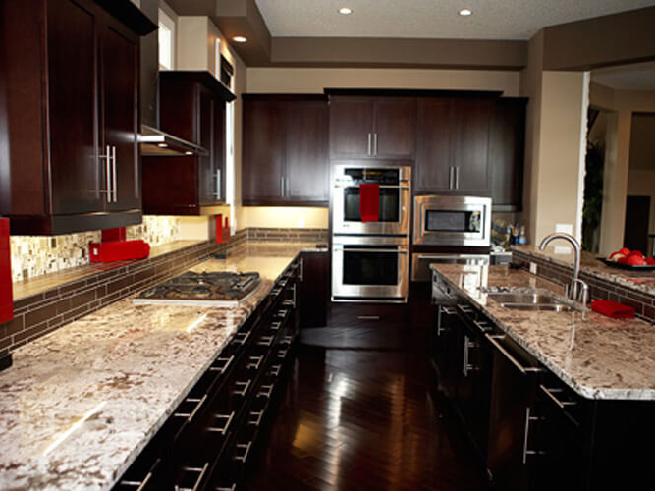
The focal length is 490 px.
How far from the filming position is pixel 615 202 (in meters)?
6.74

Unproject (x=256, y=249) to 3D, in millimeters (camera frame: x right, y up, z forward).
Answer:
(-709, -44, 4920)

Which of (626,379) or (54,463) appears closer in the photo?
(54,463)

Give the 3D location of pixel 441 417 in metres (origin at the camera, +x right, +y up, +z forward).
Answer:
(0.74, -1.12, 3.20)

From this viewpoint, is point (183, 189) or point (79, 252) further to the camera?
point (183, 189)

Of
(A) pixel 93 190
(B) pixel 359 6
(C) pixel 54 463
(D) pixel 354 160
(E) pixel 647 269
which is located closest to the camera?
(C) pixel 54 463

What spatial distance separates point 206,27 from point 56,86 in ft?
8.25

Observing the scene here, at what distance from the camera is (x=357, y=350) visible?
4.68m

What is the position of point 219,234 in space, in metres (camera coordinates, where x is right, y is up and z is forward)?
(-0.92, 0.10, 4.19)

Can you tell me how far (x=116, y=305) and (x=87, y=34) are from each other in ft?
4.05

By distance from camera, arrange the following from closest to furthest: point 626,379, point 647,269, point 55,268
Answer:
1. point 626,379
2. point 55,268
3. point 647,269

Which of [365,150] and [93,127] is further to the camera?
[365,150]

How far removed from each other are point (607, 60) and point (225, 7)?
134 inches

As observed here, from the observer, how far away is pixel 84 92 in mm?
1741

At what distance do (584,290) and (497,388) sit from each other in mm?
727

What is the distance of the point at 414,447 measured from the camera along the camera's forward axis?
9.35ft

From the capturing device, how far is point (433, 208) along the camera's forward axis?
5.03m

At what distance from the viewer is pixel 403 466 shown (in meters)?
2.64

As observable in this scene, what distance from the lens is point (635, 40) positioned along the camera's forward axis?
14.1 feet

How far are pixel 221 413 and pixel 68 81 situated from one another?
1293 millimetres

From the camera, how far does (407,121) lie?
198 inches

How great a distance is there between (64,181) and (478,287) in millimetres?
2310

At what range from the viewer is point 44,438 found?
1.09m
